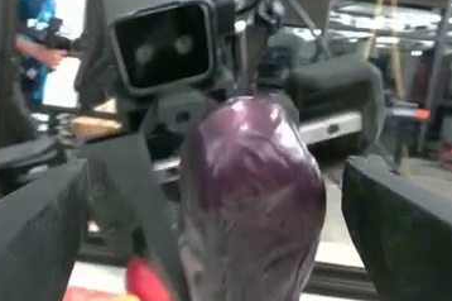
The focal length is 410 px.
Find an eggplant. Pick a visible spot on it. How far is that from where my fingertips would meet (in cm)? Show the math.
Where the fingertips would meet: at (225, 182), depth ≈ 10.9 cm
Eggplant: at (251, 219), depth ≈ 9.5 cm
Ahead = object depth - fingertip depth = 9.5 - 10.9 = -1.4 cm
Right of the fingertips ≈ 0.5 cm
Down from the fingertips ≈ 0.6 cm
Distance = √(ahead² + right² + down²) = √((-1.4)² + 0.5² + 0.6²) = 1.6 cm
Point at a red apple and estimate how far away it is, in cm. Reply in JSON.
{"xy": [144, 285], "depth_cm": 49.9}
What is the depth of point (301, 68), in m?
0.194
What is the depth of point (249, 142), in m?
0.096
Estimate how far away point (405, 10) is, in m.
3.905
